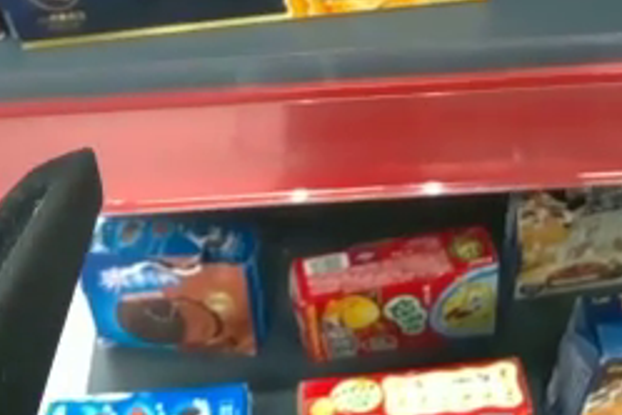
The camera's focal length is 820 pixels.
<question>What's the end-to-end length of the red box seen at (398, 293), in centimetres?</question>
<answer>14.9 centimeters</answer>
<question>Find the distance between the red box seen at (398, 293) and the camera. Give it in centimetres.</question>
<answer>60.1 centimeters</answer>
